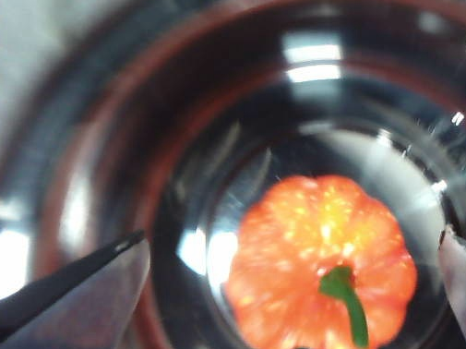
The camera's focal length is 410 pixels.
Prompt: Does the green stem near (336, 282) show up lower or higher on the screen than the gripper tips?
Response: lower

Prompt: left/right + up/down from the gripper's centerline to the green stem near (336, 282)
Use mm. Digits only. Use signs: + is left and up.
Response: -15, -21

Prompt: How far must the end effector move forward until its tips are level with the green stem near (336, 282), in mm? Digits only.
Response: 7

